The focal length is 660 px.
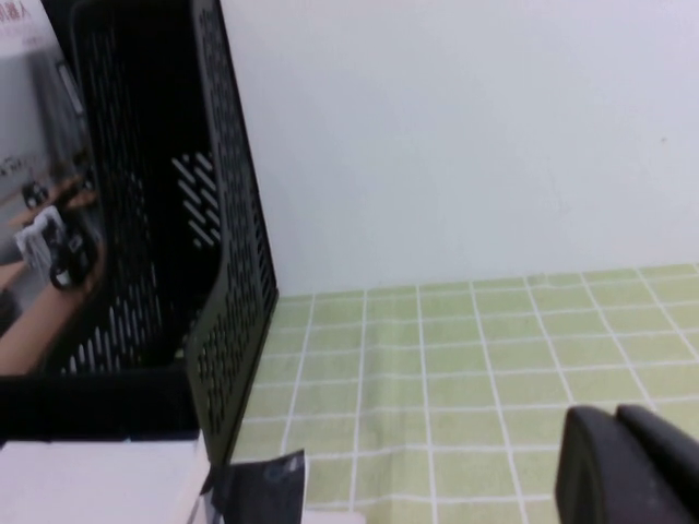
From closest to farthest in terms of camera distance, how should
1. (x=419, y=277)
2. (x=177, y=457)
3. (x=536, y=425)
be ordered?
(x=177, y=457), (x=536, y=425), (x=419, y=277)

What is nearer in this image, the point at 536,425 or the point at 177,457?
the point at 177,457

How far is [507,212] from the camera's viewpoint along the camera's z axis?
22.10 inches

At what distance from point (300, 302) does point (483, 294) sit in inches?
6.26

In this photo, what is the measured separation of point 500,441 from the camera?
40.8cm

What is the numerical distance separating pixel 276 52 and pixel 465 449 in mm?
323

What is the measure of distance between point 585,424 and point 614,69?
470 mm

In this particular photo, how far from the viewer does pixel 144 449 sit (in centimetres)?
30.9

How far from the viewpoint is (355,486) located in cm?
38.7

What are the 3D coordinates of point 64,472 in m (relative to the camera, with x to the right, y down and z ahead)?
(-0.125, 0.092, 0.302)

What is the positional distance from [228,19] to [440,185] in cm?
21.2

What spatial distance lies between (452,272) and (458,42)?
196mm

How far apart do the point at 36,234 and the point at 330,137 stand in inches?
9.15

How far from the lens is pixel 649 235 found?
1.853 feet

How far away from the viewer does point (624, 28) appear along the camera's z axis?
1.614 feet

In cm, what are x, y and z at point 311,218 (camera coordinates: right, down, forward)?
(-2.5, -4.5, 57.2)

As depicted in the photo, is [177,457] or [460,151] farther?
[460,151]

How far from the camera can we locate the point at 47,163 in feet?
1.49

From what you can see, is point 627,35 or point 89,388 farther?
point 627,35

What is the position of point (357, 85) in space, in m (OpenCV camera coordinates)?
(0.013, -0.145, 0.520)

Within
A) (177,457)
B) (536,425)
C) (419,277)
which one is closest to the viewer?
(177,457)

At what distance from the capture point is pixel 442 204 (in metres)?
0.56

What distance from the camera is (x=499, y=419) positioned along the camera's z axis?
42.7cm
